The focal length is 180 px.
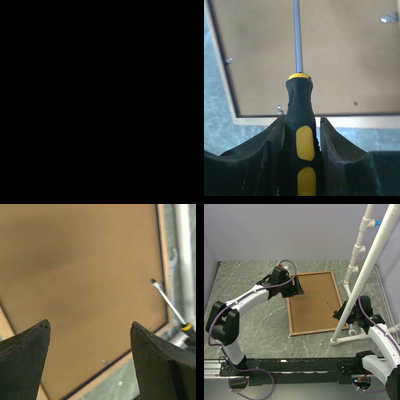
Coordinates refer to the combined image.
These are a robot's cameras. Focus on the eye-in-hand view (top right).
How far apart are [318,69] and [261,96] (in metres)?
0.128

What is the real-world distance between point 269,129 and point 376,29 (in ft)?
0.505

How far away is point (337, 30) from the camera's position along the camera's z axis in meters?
0.208

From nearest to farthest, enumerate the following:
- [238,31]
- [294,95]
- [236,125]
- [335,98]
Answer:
[294,95] < [335,98] < [238,31] < [236,125]

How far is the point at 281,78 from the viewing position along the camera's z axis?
10.92 inches

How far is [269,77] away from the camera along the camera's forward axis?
11.54 inches

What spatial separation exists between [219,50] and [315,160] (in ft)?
1.036

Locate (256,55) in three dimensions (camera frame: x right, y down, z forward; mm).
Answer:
(-75, -71, 298)

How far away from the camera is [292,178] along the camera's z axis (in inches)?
4.15

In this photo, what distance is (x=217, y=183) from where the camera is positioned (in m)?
0.043

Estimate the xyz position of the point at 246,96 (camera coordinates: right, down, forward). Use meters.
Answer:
(-0.105, -0.004, 0.341)

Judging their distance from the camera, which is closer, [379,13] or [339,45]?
[379,13]

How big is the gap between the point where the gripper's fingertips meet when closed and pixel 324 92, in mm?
96

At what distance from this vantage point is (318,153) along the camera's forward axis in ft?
0.376

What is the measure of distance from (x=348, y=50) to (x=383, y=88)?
0.059 metres

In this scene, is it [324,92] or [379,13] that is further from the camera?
[324,92]

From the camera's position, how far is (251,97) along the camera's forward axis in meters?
0.333

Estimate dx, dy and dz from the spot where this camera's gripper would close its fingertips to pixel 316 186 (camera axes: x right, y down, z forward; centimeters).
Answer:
(0.7, 3.5, -4.4)

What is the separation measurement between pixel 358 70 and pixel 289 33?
0.112 meters

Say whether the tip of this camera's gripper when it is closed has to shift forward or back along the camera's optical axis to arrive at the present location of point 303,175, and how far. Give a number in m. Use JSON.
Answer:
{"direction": "back", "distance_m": 0.045}

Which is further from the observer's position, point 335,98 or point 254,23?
point 254,23

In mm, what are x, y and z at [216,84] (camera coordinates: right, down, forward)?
(-194, -30, 411)

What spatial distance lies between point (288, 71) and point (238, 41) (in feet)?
0.399

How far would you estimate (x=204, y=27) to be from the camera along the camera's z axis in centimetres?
38.8

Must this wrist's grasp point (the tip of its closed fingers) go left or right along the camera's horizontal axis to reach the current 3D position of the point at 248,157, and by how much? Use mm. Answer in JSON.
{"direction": "left", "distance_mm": 18}

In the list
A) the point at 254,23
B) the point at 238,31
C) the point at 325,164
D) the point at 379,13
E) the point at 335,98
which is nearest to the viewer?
the point at 325,164

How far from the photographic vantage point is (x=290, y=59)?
259 millimetres
